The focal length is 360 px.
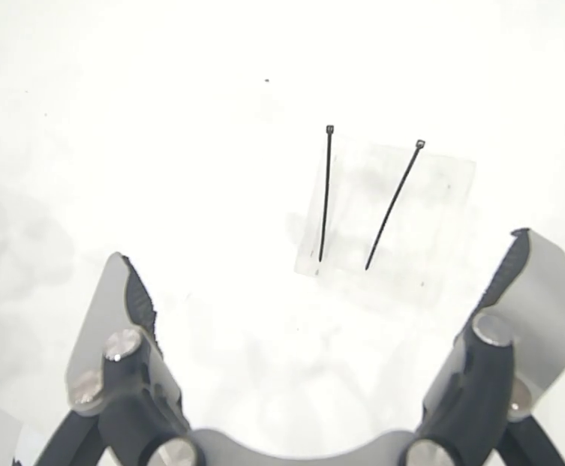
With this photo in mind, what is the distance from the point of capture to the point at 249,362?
26.6cm

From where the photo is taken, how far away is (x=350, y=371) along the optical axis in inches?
9.60

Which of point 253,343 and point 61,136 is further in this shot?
point 61,136

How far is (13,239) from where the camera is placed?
0.324 meters

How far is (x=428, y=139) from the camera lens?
225mm

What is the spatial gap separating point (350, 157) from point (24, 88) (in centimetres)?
28.9

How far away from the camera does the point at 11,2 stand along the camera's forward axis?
12.21 inches

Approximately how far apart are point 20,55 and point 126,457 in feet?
1.198

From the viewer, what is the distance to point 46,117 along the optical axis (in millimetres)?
309

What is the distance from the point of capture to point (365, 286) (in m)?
0.240

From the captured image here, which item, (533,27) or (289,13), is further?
(289,13)

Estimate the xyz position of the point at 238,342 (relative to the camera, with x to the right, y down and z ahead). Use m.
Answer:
(-0.030, 0.086, 0.268)

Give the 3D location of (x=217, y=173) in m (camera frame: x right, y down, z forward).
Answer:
(-0.046, -0.047, 0.269)

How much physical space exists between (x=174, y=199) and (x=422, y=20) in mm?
223

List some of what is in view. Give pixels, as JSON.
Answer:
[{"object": "clear plastic sheet", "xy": [434, 190]}]

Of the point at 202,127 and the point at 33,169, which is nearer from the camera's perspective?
the point at 202,127

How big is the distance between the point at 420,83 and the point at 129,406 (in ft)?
0.797

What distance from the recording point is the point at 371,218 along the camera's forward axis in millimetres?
237
